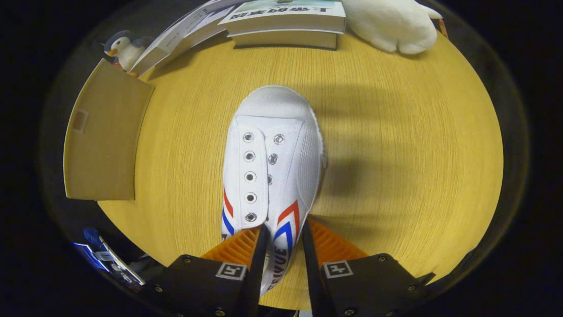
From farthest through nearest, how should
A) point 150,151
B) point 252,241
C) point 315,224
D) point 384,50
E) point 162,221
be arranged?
point 150,151
point 162,221
point 384,50
point 315,224
point 252,241

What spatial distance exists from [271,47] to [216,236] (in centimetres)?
30.7

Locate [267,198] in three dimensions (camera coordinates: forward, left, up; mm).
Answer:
(121, 11, -34)

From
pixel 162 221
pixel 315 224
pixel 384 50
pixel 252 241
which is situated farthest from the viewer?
pixel 162 221

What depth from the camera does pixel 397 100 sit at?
0.147 m

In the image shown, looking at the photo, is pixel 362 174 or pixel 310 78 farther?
pixel 310 78

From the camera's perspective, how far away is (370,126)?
15.1cm

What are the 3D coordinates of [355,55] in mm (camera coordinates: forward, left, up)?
(166, -98, 158)

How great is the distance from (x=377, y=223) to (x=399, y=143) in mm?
97

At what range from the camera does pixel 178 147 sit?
0.204 metres

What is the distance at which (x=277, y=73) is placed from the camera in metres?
0.185

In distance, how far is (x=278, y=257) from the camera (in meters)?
0.115

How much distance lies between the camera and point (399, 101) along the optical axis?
146mm

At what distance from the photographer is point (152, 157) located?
0.217 meters

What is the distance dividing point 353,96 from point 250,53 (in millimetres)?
168

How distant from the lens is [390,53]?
0.506 ft

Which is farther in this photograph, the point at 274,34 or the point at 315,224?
the point at 274,34

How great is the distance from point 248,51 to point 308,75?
11.8 cm

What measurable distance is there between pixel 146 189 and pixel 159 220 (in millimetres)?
67

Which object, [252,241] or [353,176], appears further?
[353,176]

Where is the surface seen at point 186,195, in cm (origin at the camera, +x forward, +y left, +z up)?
(18.9, 12.5, -5.6)

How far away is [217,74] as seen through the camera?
20.9 cm

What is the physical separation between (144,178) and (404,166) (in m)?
0.380
